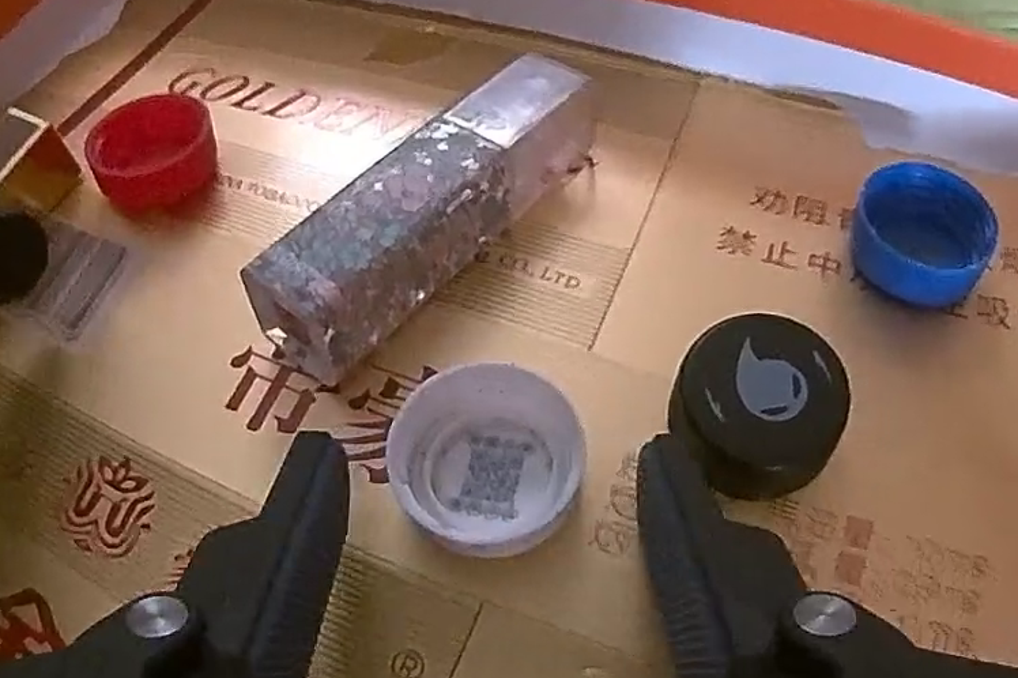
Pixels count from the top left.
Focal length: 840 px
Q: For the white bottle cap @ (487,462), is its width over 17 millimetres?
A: yes
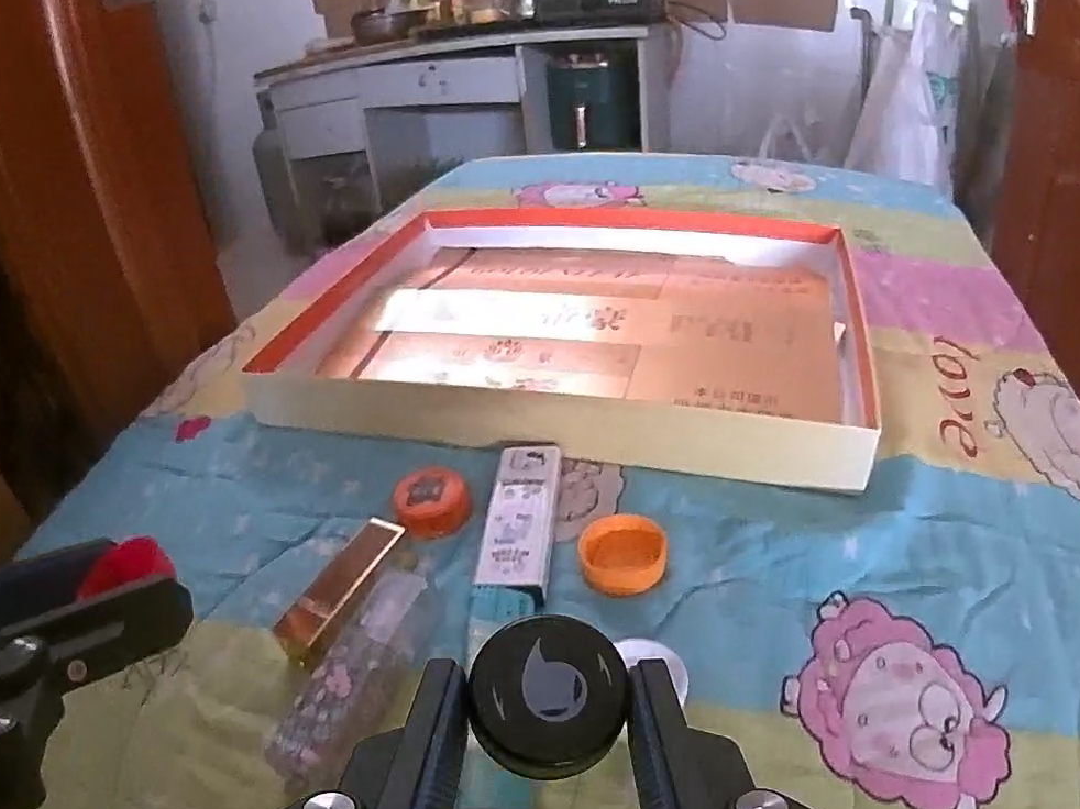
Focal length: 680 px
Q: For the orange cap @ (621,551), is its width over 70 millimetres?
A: no
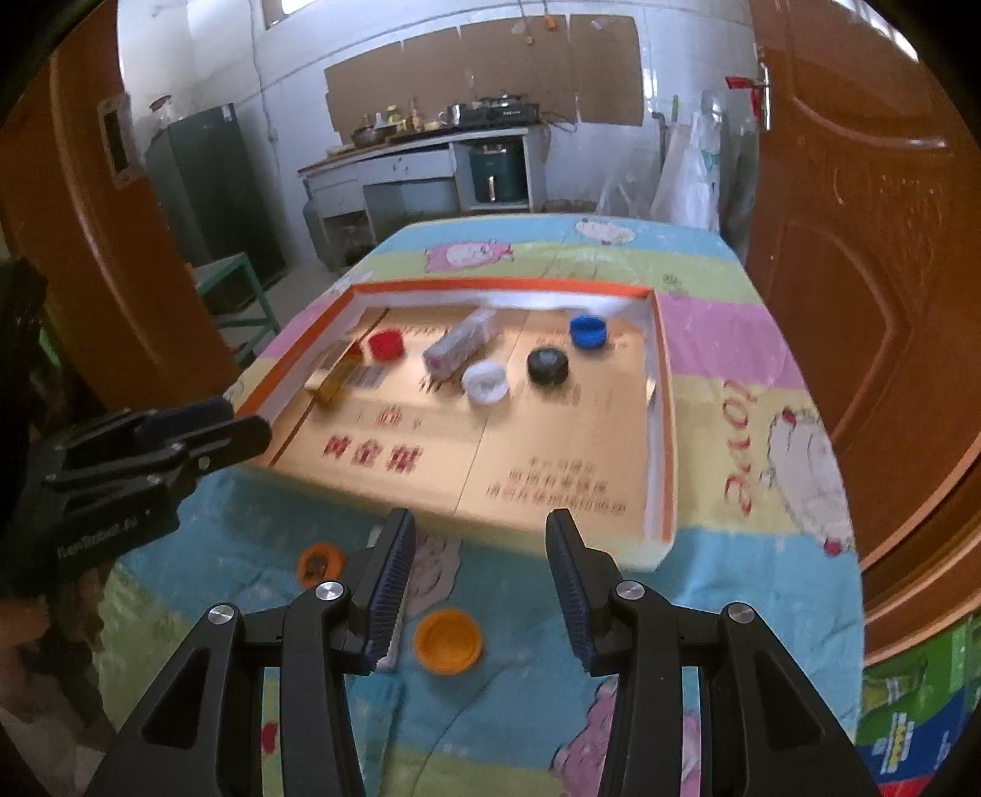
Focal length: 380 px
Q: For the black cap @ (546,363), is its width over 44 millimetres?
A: no
